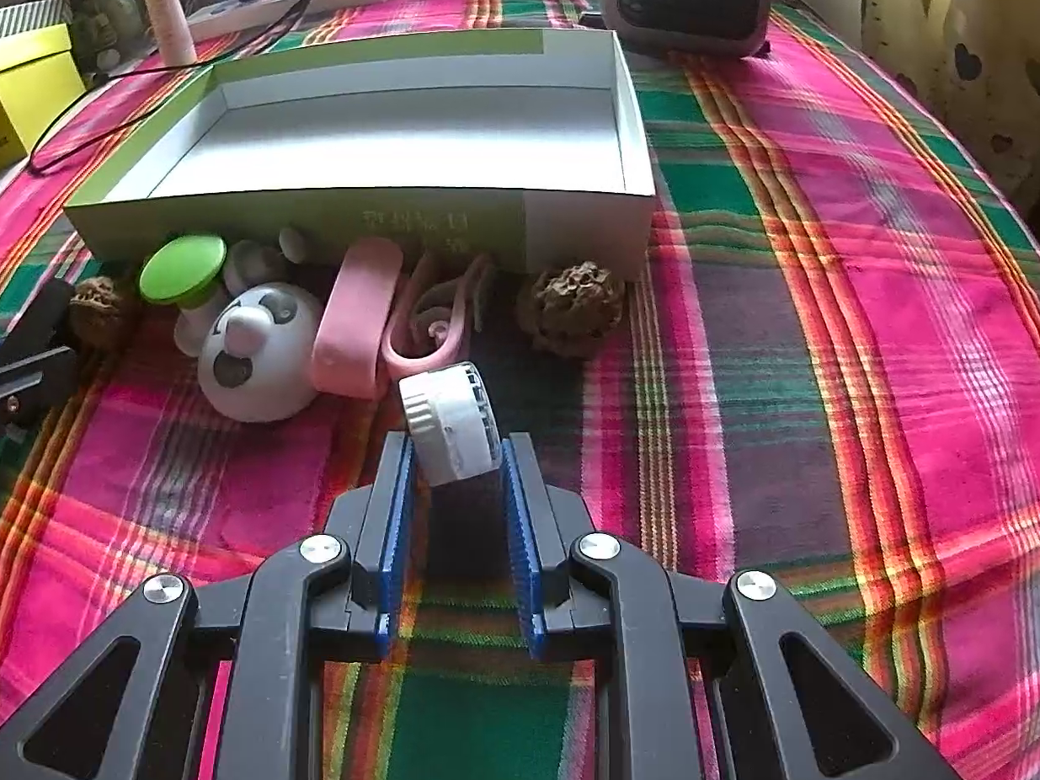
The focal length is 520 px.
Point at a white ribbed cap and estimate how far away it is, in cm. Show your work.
Pixel: (450, 422)
Endpoints: (436, 370), (466, 478)
Apparent span = sqrt((466 - 436)^2 + (478 - 370)^2) = 112 px
Actual span: about 2.6 cm
Depth = focal length * actual span / apparent span = 520 * 2.6 / 112 = 12.1 cm
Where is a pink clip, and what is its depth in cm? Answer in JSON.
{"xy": [357, 319], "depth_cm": 13.9}
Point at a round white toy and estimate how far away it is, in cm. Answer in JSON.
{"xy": [258, 361], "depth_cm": 13.9}
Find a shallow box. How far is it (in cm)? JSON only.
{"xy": [306, 225], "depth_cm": 16.5}
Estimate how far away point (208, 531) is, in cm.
12.3
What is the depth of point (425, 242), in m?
0.16
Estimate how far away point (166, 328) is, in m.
0.18
